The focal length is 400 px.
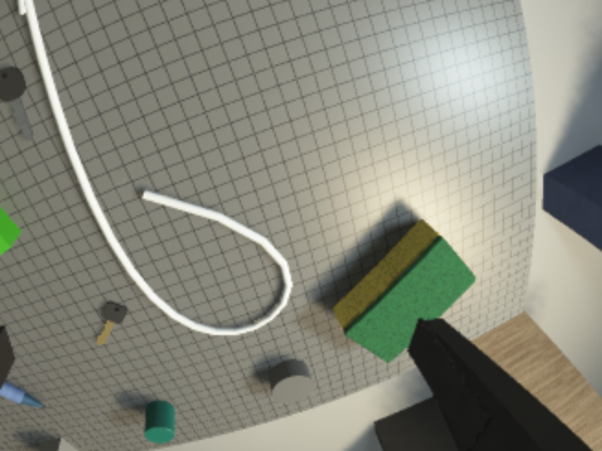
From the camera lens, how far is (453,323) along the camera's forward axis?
407mm

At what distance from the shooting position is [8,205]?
9.08 inches

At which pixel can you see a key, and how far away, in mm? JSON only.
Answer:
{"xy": [11, 94], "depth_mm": 197}

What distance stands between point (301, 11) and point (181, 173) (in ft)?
0.442

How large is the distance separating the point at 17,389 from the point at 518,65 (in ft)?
1.795

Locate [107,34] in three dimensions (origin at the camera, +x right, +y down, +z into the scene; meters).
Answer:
(-0.112, -0.119, 0.205)

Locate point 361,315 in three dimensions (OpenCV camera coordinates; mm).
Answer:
(50, 71, 316)

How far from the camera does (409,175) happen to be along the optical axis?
0.309 m

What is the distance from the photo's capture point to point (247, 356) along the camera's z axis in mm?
350

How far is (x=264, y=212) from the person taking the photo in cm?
28.9

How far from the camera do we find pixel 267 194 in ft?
0.929

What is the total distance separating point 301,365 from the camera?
36.2cm

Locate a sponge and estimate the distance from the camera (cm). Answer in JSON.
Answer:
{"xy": [404, 291], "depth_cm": 31.3}

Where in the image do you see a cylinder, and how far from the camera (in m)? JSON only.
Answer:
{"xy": [291, 381], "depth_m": 0.349}

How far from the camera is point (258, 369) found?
361mm
